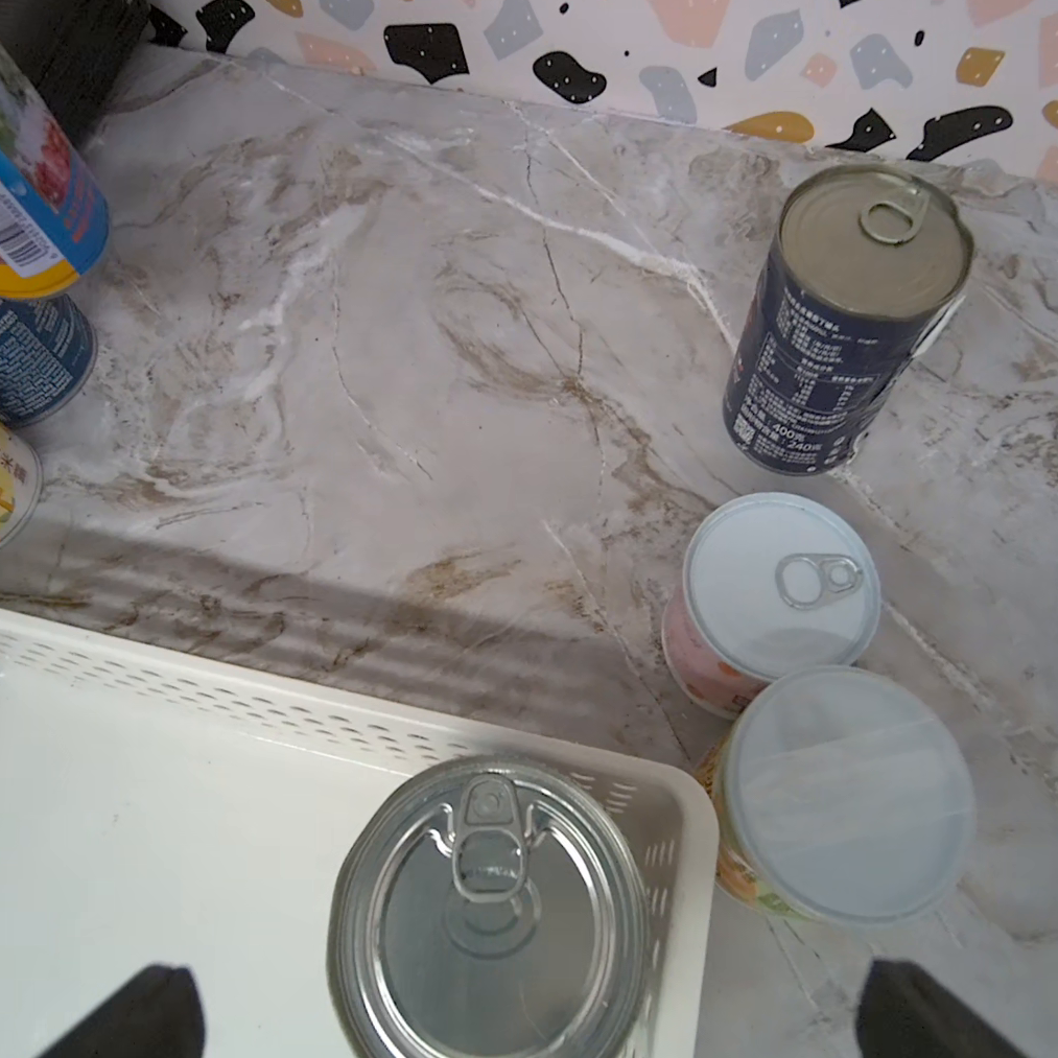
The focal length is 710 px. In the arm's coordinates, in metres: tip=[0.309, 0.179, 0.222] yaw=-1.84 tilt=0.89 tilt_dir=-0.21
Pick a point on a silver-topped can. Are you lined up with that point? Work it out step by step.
Silver-topped can: at (489, 953)
Where the gripper would land if lowered straight down: (560, 973)
Gap right in the picture ≈ -0.019 m
Gap up in the picture ≈ 0.004 m
Picture right, in the arm's axes = (cos(yaw), sin(yaw)) = (cos(-1.84), sin(-1.84)) = (-0.266, -0.964)
Picture up, in the arm's axes = (-sin(yaw), cos(yaw)) = (0.964, -0.266)
Move = gap right * picture right + gap up * picture up = -0.019 * (-0.266, -0.964) + 0.004 * (0.964, -0.266) = (0.009, 0.017) m
New position = tip + move = (0.309, 0.179) + (0.009, 0.017) = (0.318, 0.196) m
Length of the move = sqrt(0.009^2 + 0.017^2) = 0.019 m
Lined up (within 0.02 m)? 0.019 < 0.02, so yes
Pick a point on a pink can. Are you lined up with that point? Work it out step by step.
Pink can: at (774, 609)
Where the gripper would land if lowered straight down: (560, 973)
Gap right in the picture ≈ 0.081 m
Gap up in the picture ≈ 0.116 m
Picture right, in the arm's axes = (cos(yaw), sin(yaw)) = (cos(-1.84), sin(-1.84)) = (-0.266, -0.964)
Picture up, in the arm's axes = (-sin(yaw), cos(yaw)) = (0.964, -0.266)
Move = gap right * picture right + gap up * picture up = 0.081 * (-0.266, -0.964) + 0.116 * (0.964, -0.266) = (0.090, -0.109) m
New position = tip + move = (0.309, 0.179) + (0.090, -0.109) = (0.399, 0.070) m
Length of the move = sqrt(0.090^2 + (-0.109)^2) = 0.141 m
Lined up (within 0.02 m)? 0.141 >= 0.02, so no
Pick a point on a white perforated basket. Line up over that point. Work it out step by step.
White perforated basket: at (37, 804)
Where the gripper would land if lowered straight down: (560, 973)
Gap right in the picture ≈ -0.231 m
Gap up in the picture ≈ 0.055 m
Picture right, in the arm's axes = (cos(yaw), sin(yaw)) = (cos(-1.84), sin(-1.84)) = (-0.266, -0.964)
Picture up, in the arm's axes = (-sin(yaw), cos(yaw)) = (0.964, -0.266)
Move = gap right * picture right + gap up * picture up = -0.231 * (-0.266, -0.964) + 0.055 * (0.964, -0.266) = (0.114, 0.208) m
New position = tip + move = (0.309, 0.179) + (0.114, 0.208) = (0.423, 0.387) m
Length of the move = sqrt(0.114^2 + 0.208^2) = 0.237 m
Lined up before the move (within 0.02 m)? 0.237 >= 0.02, so no
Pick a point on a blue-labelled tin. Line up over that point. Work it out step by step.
Blue-labelled tin: at (872, 243)
Where the gripper would land if lowered straight down: (560, 973)
Gap right in the picture ≈ 0.122 m
Gap up in the picture ≈ 0.238 m
Picture right, in the arm's axes = (cos(yaw), sin(yaw)) = (cos(-1.84), sin(-1.84)) = (-0.266, -0.964)
Picture up, in the arm's axes = (-sin(yaw), cos(yaw)) = (0.964, -0.266)
Move = gap right * picture right + gap up * picture up = 0.122 * (-0.266, -0.964) + 0.238 * (0.964, -0.266) = (0.197, -0.181) m
New position = tip + move = (0.309, 0.179) + (0.197, -0.181) = (0.506, -0.002) m
Length of the move = sqrt(0.197^2 + (-0.181)^2) = 0.268 m
Lined up before the move (within 0.02 m)? 0.268 >= 0.02, so no
